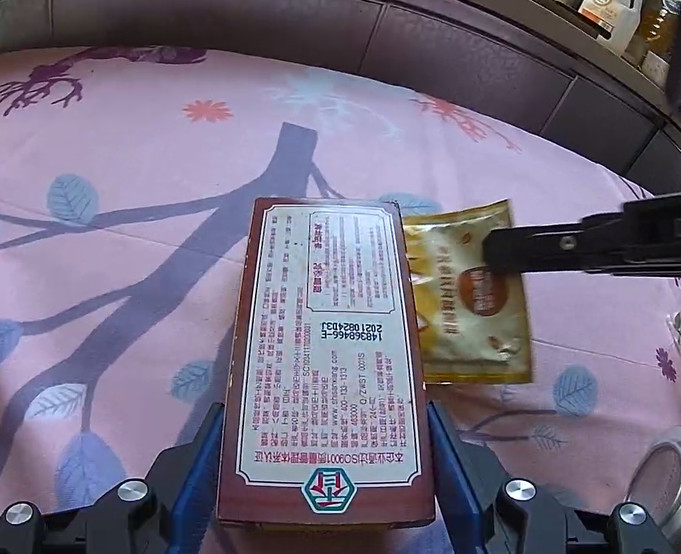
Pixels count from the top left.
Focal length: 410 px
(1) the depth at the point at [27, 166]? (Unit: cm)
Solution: 17 centimeters
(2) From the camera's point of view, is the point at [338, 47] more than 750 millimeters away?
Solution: nope
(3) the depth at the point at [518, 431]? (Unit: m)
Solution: 0.15 meters
